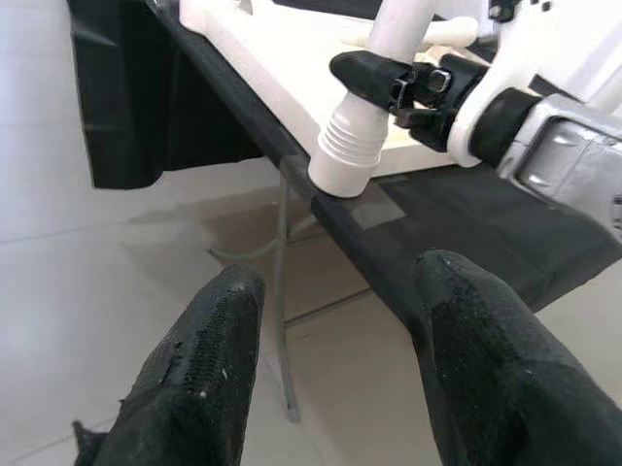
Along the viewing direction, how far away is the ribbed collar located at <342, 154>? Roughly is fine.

31 cm.

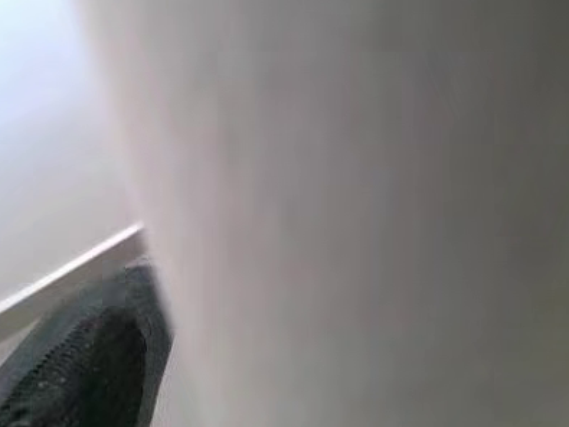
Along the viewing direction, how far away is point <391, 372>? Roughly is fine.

5 cm.

